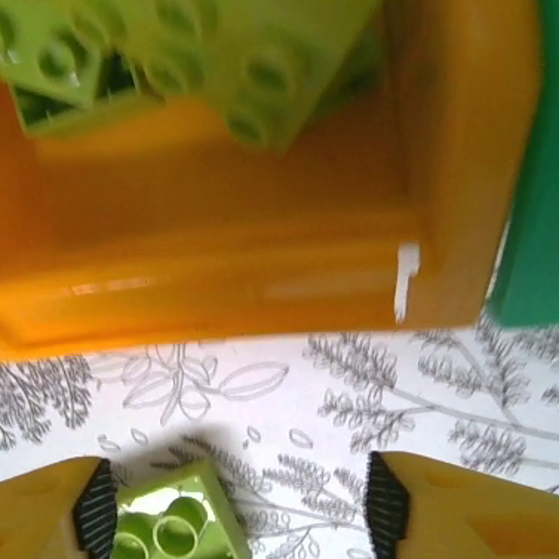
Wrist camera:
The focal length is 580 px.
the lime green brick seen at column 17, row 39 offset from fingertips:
1.8 inches left; 2.5 inches up; 2.4 inches forward
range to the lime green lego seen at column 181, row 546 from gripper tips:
3.2 inches
